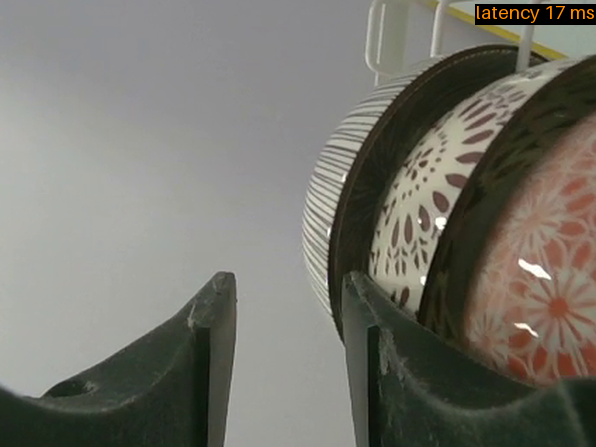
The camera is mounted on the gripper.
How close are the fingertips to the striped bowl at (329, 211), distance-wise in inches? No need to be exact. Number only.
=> 1
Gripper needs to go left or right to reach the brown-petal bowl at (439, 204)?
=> right
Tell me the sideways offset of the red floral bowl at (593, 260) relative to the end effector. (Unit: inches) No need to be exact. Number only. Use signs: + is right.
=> 2
